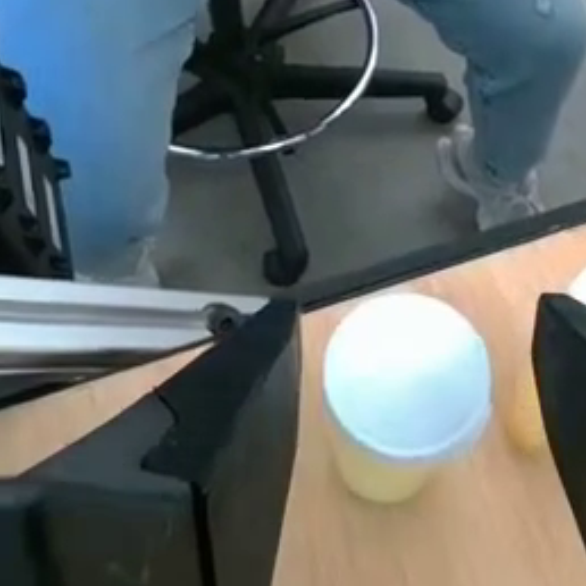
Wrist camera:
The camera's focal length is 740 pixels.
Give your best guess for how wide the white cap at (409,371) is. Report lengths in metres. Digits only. 0.025
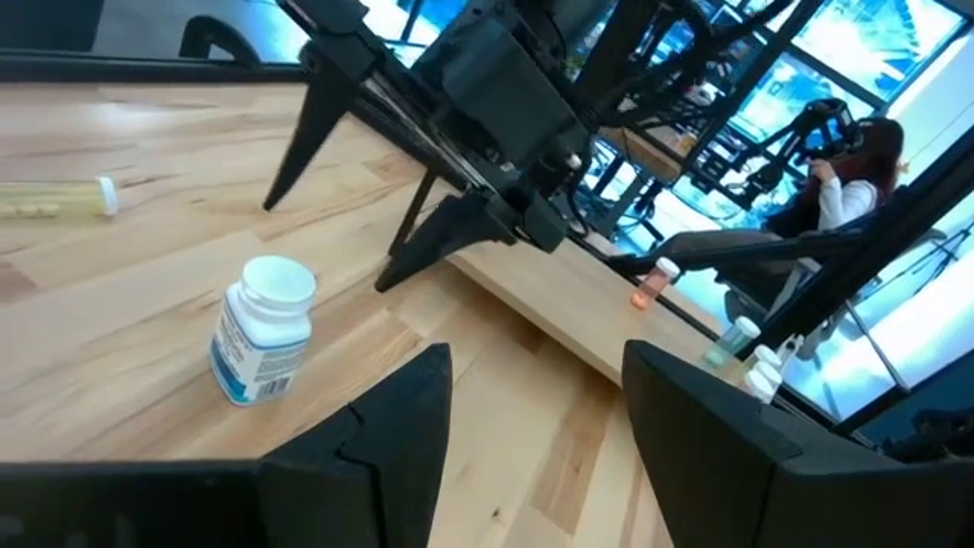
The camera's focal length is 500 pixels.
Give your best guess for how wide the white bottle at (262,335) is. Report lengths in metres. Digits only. 0.052
